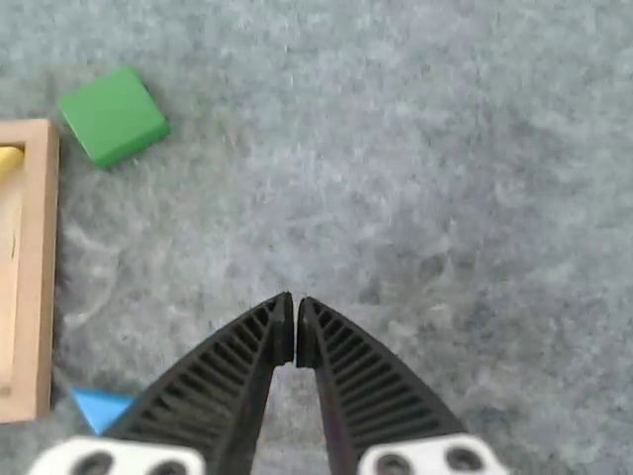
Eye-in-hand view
(1) Distance of the grey carpet at <444, 148> from the lens, in m?
Solution: Roughly 0.205 meters
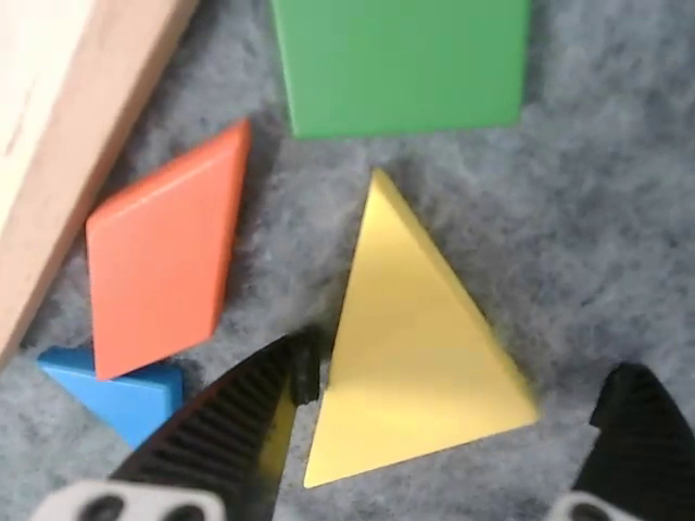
(2) Distance of the surface at <319, 159> from the lens, in m?
Solution: Roughly 0.092 meters
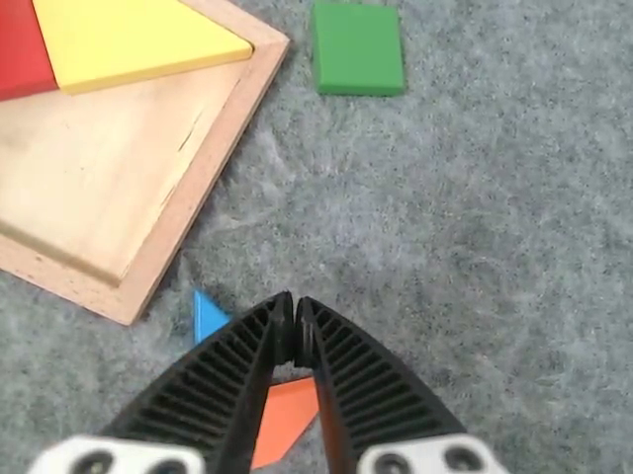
(3) Distance of the surface at <110, 55> from the lens, in m?
Solution: Roughly 0.160 meters
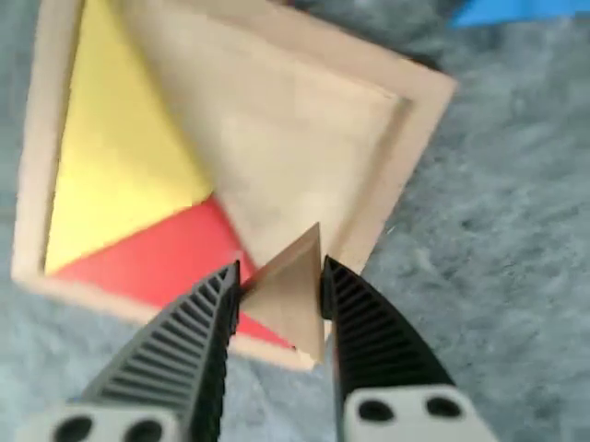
(4) Distance of the flat red triangle at <166, 262> from the lens, in m?
Solution: Roughly 0.145 meters
